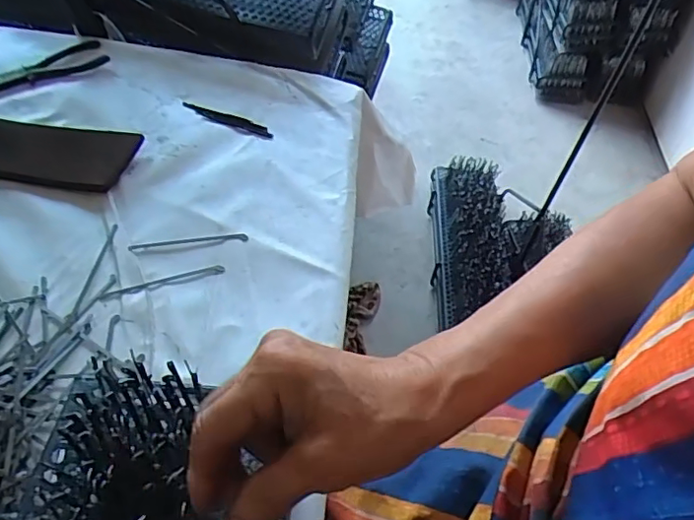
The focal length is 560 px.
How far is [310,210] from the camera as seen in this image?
0.583m

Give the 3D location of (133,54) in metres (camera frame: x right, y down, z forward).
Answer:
(-0.282, -0.272, 0.741)

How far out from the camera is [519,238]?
1.184m

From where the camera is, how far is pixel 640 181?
5.346 feet

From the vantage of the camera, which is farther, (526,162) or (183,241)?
(526,162)

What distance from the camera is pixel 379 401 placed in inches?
9.61

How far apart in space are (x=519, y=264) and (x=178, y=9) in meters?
0.768

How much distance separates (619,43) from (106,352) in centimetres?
162.7

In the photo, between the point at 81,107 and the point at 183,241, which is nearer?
the point at 183,241

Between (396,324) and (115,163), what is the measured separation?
27.24 inches

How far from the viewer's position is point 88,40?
2.461ft

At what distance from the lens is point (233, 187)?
1.950 feet

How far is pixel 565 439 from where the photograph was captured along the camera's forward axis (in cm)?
34.1

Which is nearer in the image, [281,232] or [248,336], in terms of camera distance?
[248,336]

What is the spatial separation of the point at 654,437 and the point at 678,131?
1.637 meters

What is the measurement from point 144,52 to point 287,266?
1.357 ft

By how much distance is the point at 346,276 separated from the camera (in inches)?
20.81

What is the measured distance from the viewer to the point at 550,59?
1686mm

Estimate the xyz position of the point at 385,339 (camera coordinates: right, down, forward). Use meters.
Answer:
(0.078, 0.158, 1.119)

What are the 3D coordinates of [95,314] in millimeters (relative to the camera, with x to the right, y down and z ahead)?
(-221, 48, 491)

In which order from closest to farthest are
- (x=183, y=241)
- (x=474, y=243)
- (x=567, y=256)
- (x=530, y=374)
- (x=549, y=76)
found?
1. (x=530, y=374)
2. (x=567, y=256)
3. (x=183, y=241)
4. (x=474, y=243)
5. (x=549, y=76)

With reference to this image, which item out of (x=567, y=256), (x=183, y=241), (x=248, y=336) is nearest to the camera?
(x=567, y=256)

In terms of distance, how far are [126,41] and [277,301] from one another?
504 mm
